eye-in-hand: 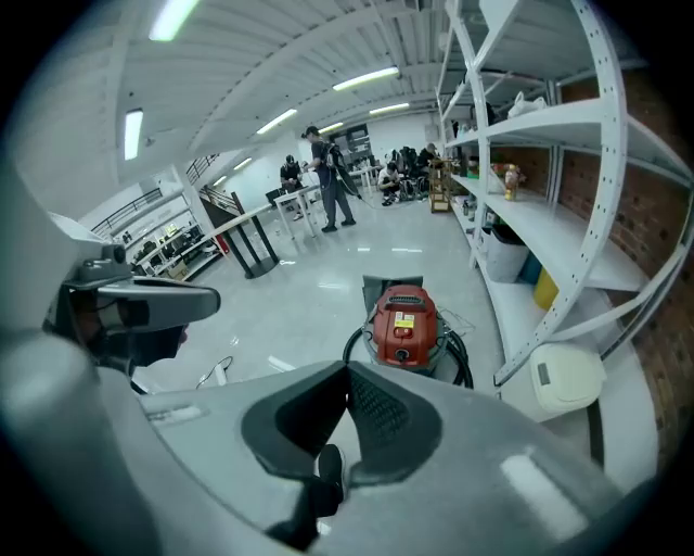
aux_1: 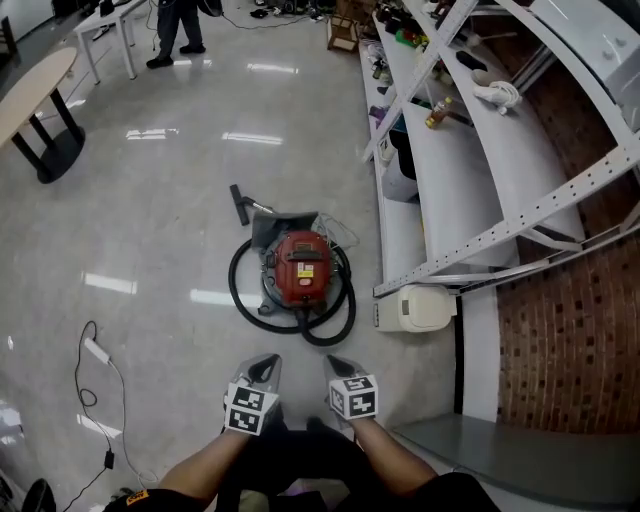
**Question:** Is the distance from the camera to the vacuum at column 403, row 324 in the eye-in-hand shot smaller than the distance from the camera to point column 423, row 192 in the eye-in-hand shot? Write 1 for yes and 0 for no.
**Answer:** 1

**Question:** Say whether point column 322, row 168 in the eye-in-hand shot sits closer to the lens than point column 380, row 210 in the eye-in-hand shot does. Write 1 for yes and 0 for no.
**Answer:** 1

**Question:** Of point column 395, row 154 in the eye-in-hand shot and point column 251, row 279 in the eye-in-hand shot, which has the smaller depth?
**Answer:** Should be point column 251, row 279 in the eye-in-hand shot.

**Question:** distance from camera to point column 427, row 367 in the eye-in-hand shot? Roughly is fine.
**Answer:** That's 0.5 m.

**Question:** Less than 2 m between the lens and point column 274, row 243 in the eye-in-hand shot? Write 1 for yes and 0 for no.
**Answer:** 0

